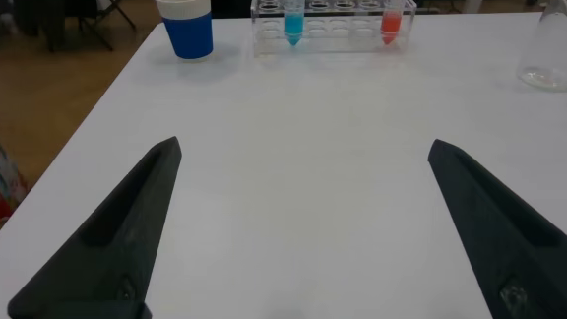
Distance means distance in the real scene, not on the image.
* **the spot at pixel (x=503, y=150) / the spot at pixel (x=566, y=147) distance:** 6.8 cm
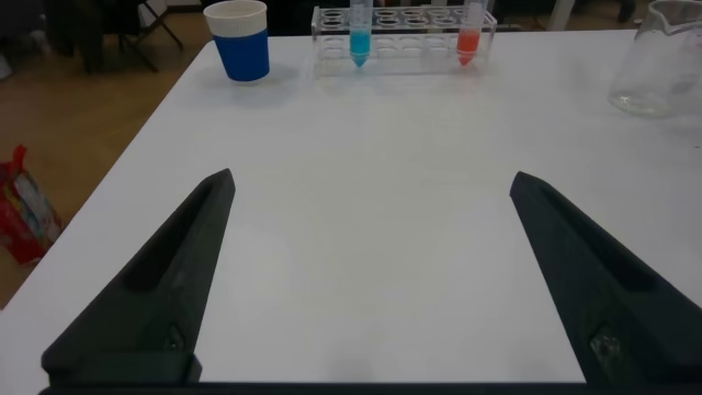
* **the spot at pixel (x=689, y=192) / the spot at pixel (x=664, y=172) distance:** 2.8 cm
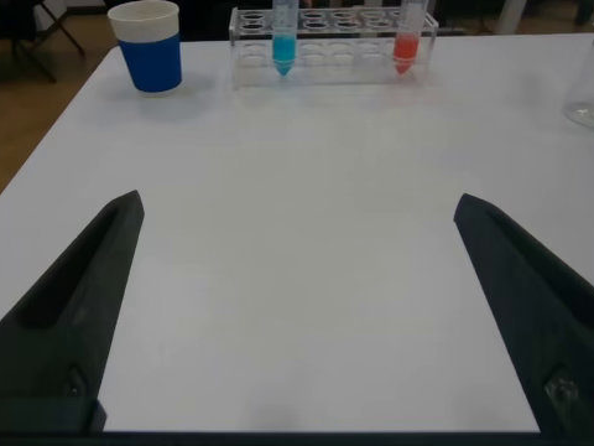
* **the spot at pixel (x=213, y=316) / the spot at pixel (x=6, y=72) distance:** 265.0 cm
